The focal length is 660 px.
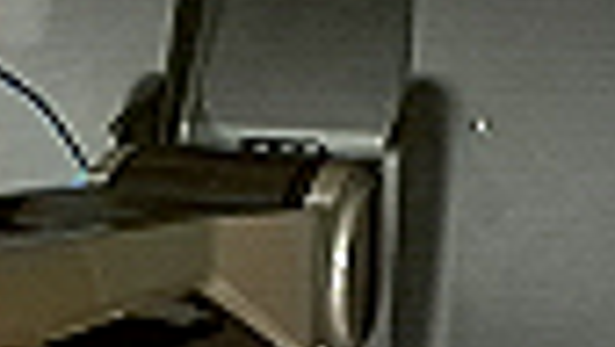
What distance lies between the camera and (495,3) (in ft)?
1.313

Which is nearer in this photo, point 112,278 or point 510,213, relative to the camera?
point 112,278

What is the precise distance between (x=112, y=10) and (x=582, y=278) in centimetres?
40.1

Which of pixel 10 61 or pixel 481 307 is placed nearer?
pixel 481 307

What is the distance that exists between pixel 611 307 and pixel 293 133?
0.240 metres

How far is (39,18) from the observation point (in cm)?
55.9

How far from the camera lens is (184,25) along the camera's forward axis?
514mm

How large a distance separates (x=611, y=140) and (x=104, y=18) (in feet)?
1.284

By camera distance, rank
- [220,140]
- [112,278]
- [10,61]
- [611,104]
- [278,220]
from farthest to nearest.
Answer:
[10,61] > [220,140] > [611,104] > [278,220] > [112,278]

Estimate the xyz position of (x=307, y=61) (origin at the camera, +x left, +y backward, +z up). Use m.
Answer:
(0.000, -0.483, 0.084)

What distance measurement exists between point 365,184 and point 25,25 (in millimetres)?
366

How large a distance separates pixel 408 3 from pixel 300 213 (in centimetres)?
19.7

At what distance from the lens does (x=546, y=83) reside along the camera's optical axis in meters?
0.387

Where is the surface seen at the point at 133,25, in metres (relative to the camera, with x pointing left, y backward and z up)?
(0.137, -0.521, 0.119)

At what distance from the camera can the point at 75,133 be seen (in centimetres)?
53.5

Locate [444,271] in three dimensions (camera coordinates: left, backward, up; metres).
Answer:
(-0.083, -0.396, -0.059)

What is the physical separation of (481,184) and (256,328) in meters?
0.167

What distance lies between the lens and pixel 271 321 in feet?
1.045

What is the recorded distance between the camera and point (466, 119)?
0.399 metres

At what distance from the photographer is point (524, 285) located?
383 millimetres

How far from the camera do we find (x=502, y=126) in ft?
1.289

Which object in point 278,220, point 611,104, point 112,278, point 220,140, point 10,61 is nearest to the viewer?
point 112,278
